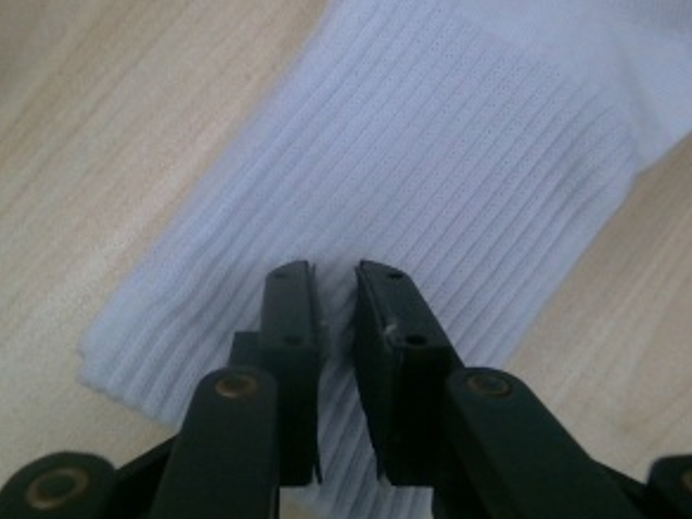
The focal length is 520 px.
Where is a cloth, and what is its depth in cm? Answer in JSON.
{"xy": [439, 152], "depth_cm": 10.5}
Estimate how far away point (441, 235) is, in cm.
10.3
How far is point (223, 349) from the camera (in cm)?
9.8
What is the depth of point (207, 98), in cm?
11.5
